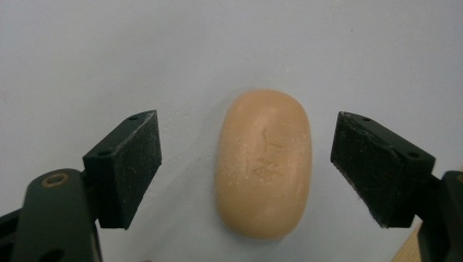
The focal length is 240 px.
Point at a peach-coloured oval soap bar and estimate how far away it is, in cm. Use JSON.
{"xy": [264, 164], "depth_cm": 13.6}
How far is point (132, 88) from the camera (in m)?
0.17
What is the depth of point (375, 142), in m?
0.08
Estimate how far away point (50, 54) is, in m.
0.17
